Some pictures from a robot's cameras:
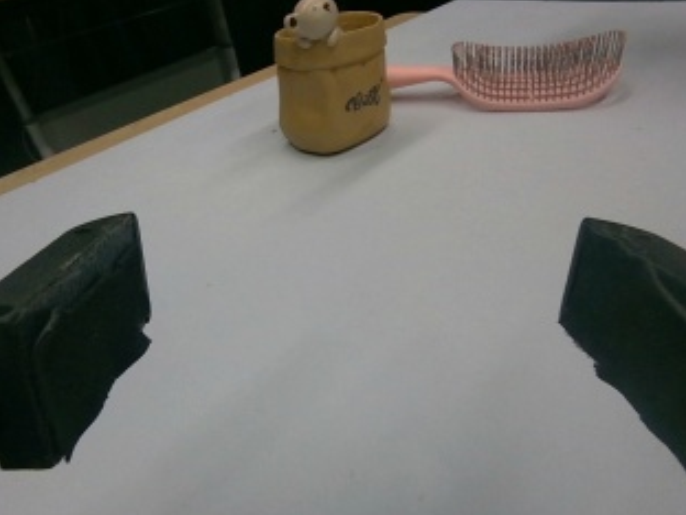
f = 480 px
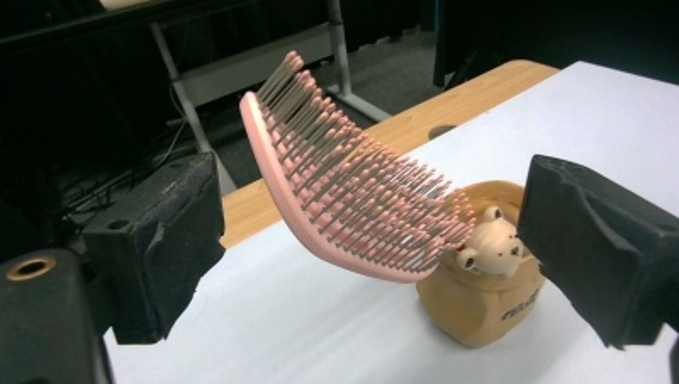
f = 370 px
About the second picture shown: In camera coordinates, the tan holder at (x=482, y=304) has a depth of 8.2 in.
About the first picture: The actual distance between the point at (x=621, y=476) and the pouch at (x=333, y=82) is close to 10.3 in.
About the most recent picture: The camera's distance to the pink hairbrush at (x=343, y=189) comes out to 5.0 in.
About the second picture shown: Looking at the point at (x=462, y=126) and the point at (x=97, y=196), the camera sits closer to the point at (x=462, y=126).
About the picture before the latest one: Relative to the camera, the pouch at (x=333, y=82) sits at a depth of 12.3 in.
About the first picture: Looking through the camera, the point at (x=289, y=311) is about 8.7 in away.
